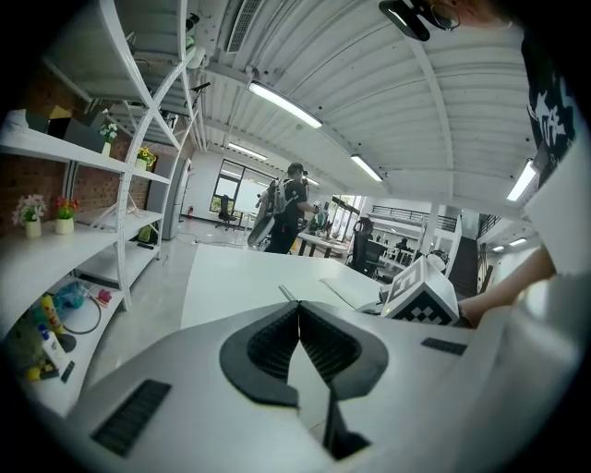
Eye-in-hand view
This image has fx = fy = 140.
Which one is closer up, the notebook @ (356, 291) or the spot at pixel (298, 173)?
the notebook @ (356, 291)
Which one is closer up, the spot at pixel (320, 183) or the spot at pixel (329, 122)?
the spot at pixel (329, 122)
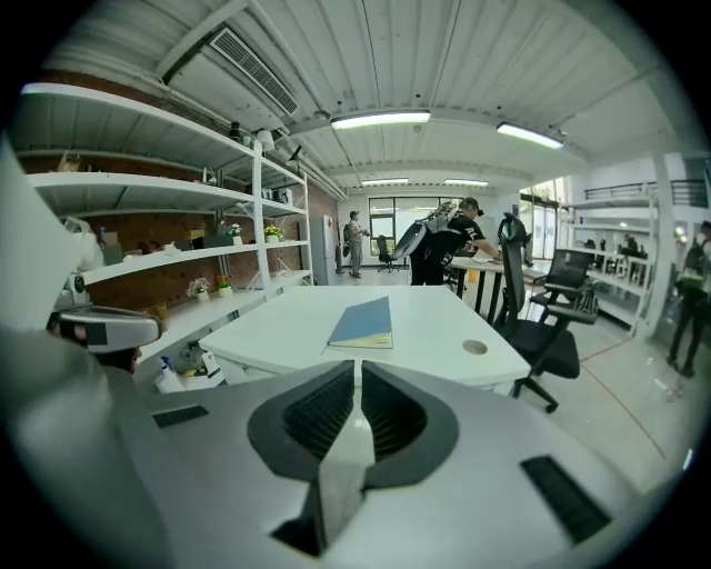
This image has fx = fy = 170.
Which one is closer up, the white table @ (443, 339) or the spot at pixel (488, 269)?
the white table @ (443, 339)
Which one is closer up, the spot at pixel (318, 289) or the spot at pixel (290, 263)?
the spot at pixel (318, 289)
